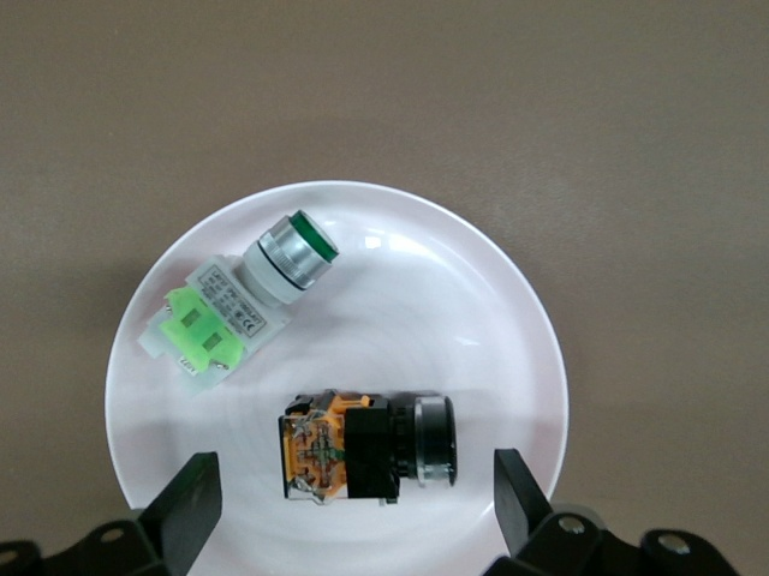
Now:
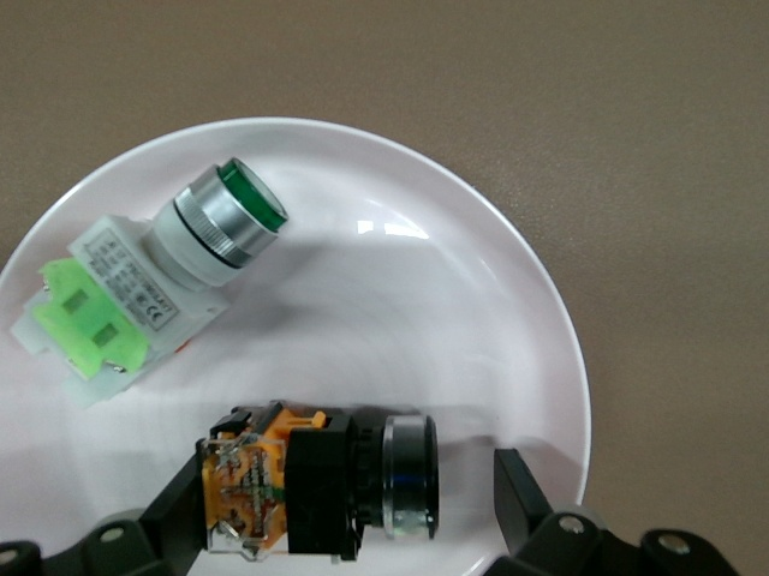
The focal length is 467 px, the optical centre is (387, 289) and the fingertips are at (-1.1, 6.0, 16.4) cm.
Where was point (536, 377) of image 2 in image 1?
[526, 367]
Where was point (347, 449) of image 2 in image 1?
[388, 421]
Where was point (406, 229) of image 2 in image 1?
[423, 256]
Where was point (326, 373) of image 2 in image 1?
[366, 367]
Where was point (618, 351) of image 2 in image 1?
[589, 344]
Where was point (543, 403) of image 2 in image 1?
[532, 388]
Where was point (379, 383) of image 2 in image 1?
[407, 373]
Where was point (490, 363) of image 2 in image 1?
[491, 356]
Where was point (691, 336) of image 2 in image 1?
[646, 331]
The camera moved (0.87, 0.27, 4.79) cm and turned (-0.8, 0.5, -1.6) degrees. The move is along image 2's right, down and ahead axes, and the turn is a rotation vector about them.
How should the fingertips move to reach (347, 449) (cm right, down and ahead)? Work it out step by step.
In image 1: (388, 421)
Lens distortion: small
With the camera's turn undone = (388, 421) rotated by (0.8, -0.5, 1.6) degrees = (380, 414)
Disparity in y = 414 - 449 = -35 px
Pixels from centre = 414 - 289 = 125 px
Depth = (focal length × move down - pixels from centre × move ahead) / disparity = (467 × 0.27 - 125 × 4.79) / (-35) = (126.09 - 598.75) / (-35) = -472.66 / (-35) = 13.5 cm
Right of the camera = (x - centre x) × depth / focal length = (347 - 387) × 13.5 / 467 = -1.2 cm
Down from the camera = (y - centre y) × depth / focal length = (449 - 289) × 13.5 / 467 = 4.6 cm
From the fingertips = (right, down, depth) - fingertips = (-1.2, 4.6, 13.5) - (-1.1, 6.0, 16.4) = (-0.1, -1.4, -2.9) cm
Between the fingers? maybe
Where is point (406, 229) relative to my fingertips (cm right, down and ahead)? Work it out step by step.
In image 1: (423, 256)
Lens distortion: small
With the camera's turn undone = (423, 256) rotated by (0.8, -0.5, 1.6) degrees = (420, 250)
Disparity in y = 250 - 229 = 21 px
Pixels from centre = 250 - 289 = -39 px
Depth = (focal length × move down - pixels from centre × move ahead) / disparity = (467 × 0.27 - (-39) × 4.79) / 21 = (126.09 - (-186.81)) / 21 = 312.9 / 21 = 14.9 cm
Right of the camera = (x - centre x) × depth / focal length = (406 - 387) × 14.9 / 467 = 0.6 cm
Down from the camera = (y - centre y) × depth / focal length = (229 - 289) × 14.9 / 467 = -1.9 cm
From the fingertips = (right, down, depth) - fingertips = (0.6, -1.9, 14.9) - (-1.1, 6.0, 16.4) = (1.7, -7.9, -1.5) cm
Between the fingers? no
